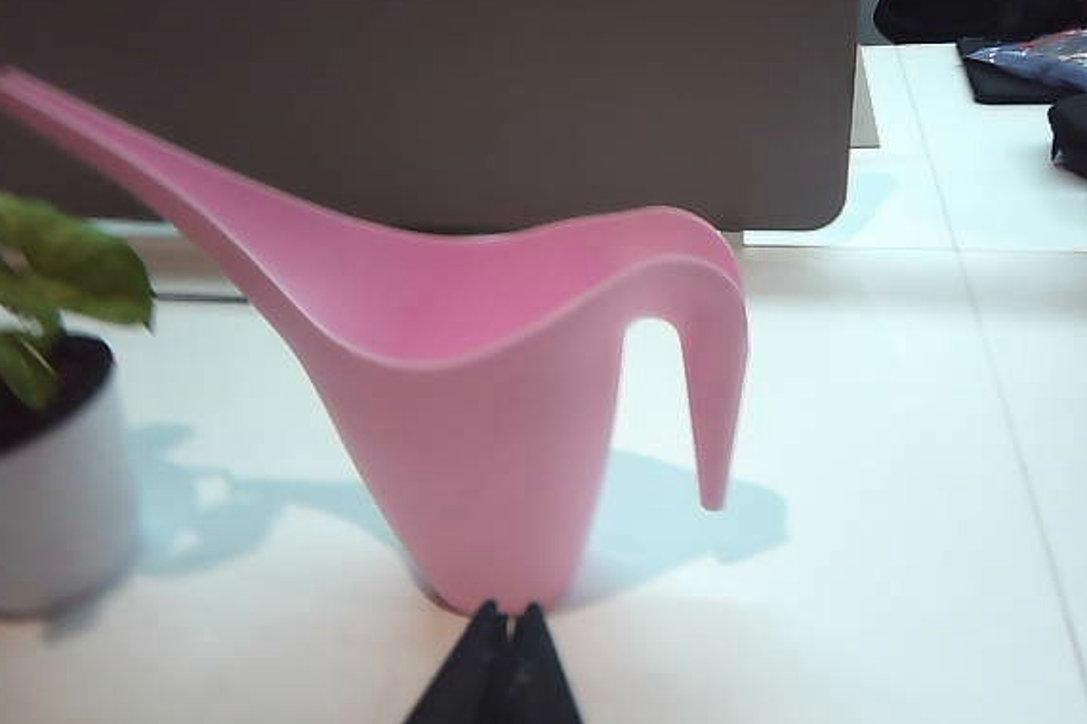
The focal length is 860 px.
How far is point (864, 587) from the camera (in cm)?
47.2
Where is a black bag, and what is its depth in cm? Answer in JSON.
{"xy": [1074, 117], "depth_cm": 90.4}
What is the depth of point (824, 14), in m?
0.697
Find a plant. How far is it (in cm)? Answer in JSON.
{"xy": [44, 263], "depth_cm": 40.1}
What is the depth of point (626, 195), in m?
0.818
